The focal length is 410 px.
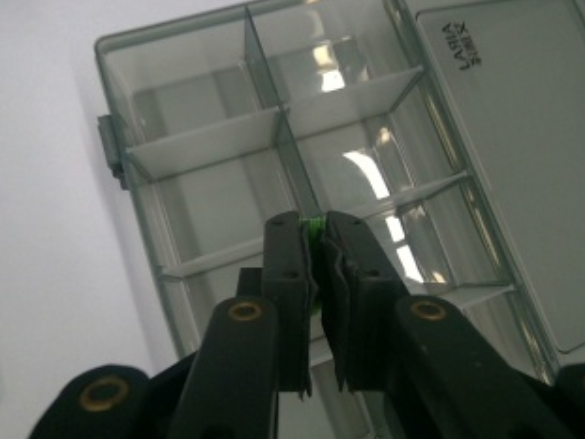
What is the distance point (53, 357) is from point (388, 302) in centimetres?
16.7

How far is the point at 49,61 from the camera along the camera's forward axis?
7.86 inches

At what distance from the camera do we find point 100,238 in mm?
187

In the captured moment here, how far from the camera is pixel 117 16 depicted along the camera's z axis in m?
0.209

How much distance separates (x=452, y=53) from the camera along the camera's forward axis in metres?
0.206

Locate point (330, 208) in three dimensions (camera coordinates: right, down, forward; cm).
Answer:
(1.8, -0.6, 20.2)

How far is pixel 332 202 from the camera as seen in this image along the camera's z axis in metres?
0.202

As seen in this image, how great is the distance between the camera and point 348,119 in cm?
20.4

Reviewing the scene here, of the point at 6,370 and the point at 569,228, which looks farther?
the point at 569,228

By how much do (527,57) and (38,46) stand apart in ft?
0.830

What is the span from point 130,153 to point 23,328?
95 millimetres

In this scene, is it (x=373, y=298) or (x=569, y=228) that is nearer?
(x=373, y=298)

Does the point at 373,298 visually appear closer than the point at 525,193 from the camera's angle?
Yes

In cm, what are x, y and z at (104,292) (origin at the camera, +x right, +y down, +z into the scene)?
(-8.6, 3.3, 18.2)

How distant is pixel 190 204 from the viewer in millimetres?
194

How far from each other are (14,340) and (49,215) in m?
0.057

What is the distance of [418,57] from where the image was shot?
0.601ft
